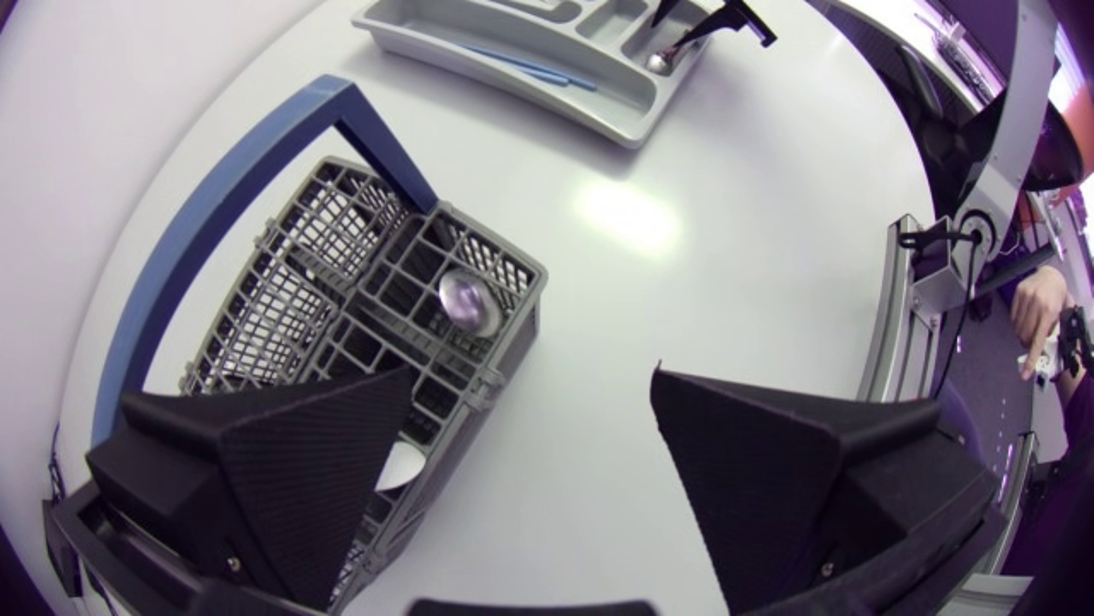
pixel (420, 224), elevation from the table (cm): 12
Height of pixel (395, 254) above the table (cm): 12
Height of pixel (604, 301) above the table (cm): 0
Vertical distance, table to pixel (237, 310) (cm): 11
